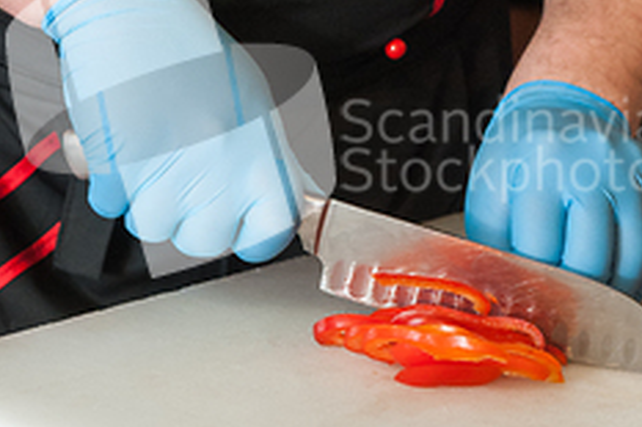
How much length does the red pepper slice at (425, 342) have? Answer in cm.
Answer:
8.5
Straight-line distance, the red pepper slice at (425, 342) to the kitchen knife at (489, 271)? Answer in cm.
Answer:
5.9
